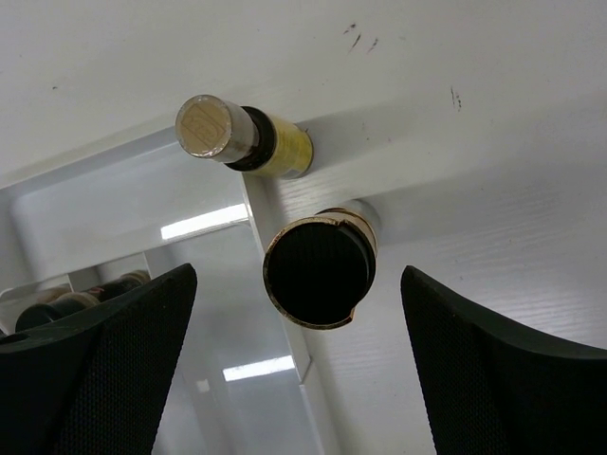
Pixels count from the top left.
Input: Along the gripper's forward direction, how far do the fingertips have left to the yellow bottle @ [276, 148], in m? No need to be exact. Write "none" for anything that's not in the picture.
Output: 0.09 meters
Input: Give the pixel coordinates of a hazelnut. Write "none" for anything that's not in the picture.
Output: none
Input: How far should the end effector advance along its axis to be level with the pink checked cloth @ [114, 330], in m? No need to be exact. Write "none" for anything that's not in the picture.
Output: none
